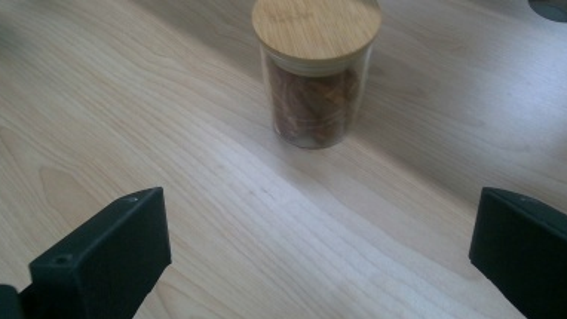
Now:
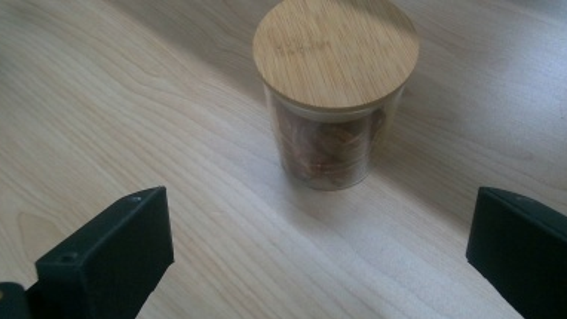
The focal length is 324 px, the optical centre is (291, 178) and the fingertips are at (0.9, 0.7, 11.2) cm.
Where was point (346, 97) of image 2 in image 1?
[324, 51]
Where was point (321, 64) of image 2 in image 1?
[305, 29]
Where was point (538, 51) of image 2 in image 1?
[490, 41]
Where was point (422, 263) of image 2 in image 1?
[391, 206]
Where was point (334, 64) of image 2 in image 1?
[315, 29]
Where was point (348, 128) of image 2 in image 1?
[326, 83]
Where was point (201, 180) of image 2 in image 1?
[202, 141]
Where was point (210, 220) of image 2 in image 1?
[210, 172]
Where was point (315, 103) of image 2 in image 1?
[300, 55]
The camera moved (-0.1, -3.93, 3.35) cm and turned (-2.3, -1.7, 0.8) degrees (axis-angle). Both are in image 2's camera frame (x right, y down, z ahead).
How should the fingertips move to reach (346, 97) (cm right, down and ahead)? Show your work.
In image 1: (324, 51)
Lens distortion: small
Without the rotation = (324, 51) rotated by (2.3, 1.7, -0.8) degrees = (332, 35)
Disparity in y = 35 − 97 = -62 px
Pixels from centre = 35 − 178 = -143 px
Depth = (focal length × move down − pixels from centre × move ahead) ÷ disparity = (324 × (-3.93) − (-143) × 3.35) ÷ (-62) = (-1273.32 − (-479.05)) ÷ (-62) = -794.27 ÷ (-62) = 12.8 cm
Right of the camera = (x − centre x) × depth ÷ focal length = (346 − 291) × 12.8 ÷ 324 = 2.2 cm
Down from the camera = (y − centre y) × depth ÷ focal length = (97 − 178) × 12.8 ÷ 324 = -3.2 cm
From the fingertips = (right, down, depth) − fingertips = (2.2, -3.2, 12.8) − (0.9, 0.7, 11.2) = (1.3, -3.9, 1.6) cm
Between the fingers? no
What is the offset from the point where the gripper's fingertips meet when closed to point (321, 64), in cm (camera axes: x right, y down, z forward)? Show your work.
In image 1: (305, 29)
Lens distortion: small
Without the rotation = (305, 29) rotated by (2.3, 1.7, -0.8) degrees = (313, 12)
Disparity in y = 12 − 64 = -52 px
Pixels from centre = 12 − 178 = -166 px
Depth = (focal length × move down − pixels from centre × move ahead) ÷ disparity = (324 × (-3.93) − (-166) × 3.35) ÷ (-52) = (-1273.32 − (-556.1)) ÷ (-52) = -717.22 ÷ (-52) = 13.8 cm
Right of the camera = (x − centre x) × depth ÷ focal length = (321 − 291) × 13.8 ÷ 324 = 1.3 cm
Down from the camera = (y − centre y) × depth ÷ focal length = (64 − 178) × 13.8 ÷ 324 = -4.9 cm
From the fingertips = (right, down, depth) − fingertips = (1.3, -4.9, 13.8) − (0.9, 0.7, 11.2) = (0.4, -5.6, 2.6) cm
Between the fingers? no
